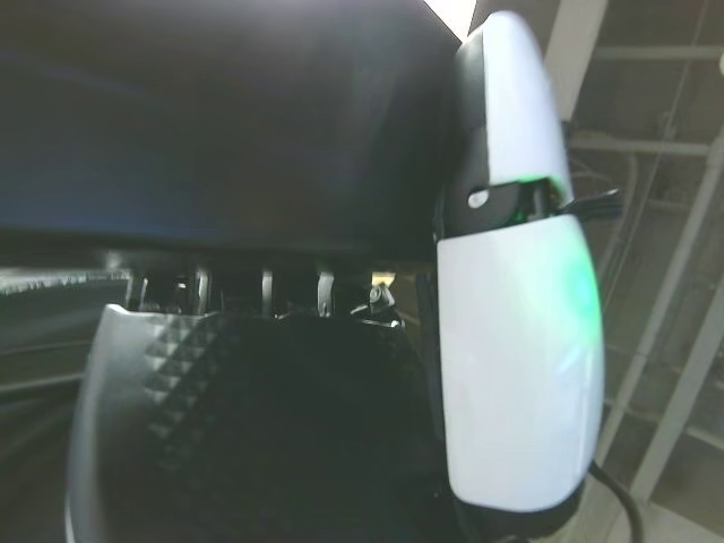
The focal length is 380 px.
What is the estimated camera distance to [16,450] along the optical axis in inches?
18.43

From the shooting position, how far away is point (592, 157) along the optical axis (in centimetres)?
200.8

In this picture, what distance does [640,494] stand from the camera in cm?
217.4

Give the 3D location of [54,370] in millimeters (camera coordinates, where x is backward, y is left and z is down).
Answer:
(-540, 470, 106)

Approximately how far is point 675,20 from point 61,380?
2548 millimetres

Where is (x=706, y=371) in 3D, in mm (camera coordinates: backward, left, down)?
(-1897, -1727, 381)

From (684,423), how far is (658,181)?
51.93 inches

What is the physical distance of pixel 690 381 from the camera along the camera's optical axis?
193.8cm

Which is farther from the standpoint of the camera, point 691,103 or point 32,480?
point 691,103

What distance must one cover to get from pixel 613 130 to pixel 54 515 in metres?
2.461

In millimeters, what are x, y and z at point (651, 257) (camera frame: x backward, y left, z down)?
(-1985, -1486, -220)

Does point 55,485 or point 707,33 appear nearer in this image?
point 55,485

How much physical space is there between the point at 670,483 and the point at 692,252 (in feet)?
4.503

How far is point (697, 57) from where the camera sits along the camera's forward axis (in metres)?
1.628

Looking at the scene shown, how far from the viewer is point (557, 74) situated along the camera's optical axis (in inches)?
68.05

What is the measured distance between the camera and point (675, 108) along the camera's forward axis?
5.675 feet

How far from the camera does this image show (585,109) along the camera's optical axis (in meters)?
1.949

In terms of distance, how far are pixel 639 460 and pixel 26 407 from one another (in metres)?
2.768

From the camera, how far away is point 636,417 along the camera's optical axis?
2.143 m

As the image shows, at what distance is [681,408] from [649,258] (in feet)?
2.737

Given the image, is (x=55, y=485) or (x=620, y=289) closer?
(x=55, y=485)
